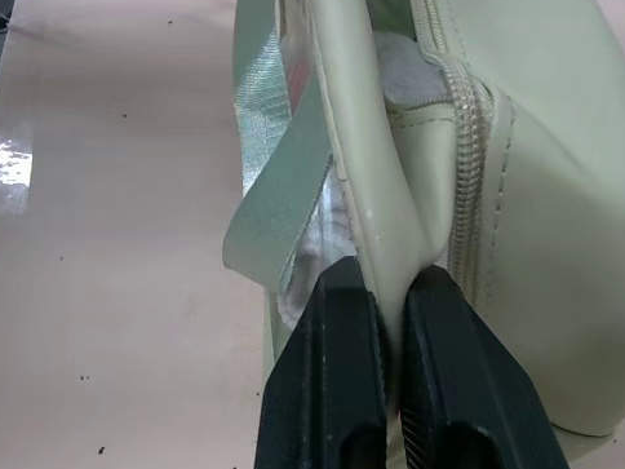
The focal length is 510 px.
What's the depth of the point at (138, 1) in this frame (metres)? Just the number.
0.359

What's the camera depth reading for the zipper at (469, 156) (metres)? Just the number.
0.092

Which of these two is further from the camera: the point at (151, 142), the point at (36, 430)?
point at (151, 142)

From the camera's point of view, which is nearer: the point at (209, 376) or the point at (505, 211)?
point at (505, 211)

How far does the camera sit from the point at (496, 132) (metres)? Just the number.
0.093

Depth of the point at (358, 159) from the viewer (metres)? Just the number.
0.077

